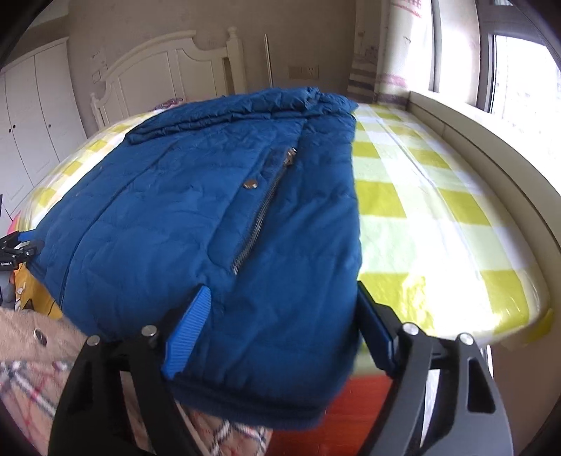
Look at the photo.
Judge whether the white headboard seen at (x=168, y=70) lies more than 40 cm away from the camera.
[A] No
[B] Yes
B
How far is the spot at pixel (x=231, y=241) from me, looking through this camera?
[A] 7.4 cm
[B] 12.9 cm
B
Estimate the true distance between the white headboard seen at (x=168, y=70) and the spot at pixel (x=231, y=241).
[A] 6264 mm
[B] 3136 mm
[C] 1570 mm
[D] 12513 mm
C
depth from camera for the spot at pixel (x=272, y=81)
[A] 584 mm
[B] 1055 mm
B
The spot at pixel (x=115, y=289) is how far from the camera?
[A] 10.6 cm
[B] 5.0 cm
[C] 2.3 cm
A
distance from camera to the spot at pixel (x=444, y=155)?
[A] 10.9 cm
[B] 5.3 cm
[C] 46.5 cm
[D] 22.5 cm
D
